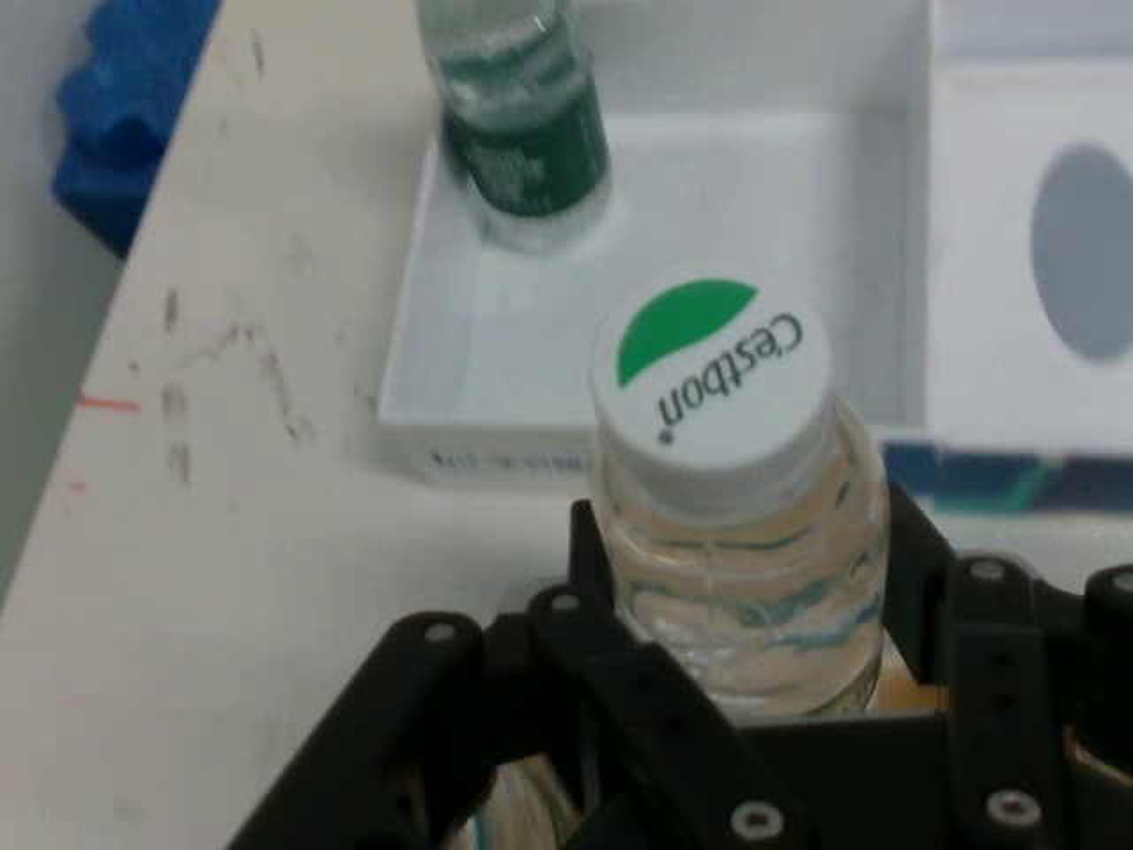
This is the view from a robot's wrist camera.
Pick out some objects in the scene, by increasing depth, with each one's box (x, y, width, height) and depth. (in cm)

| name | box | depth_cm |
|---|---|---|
| white box | [379, 0, 754, 510] | 48.2 |
| blue foam object | [53, 0, 167, 255] | 63.7 |

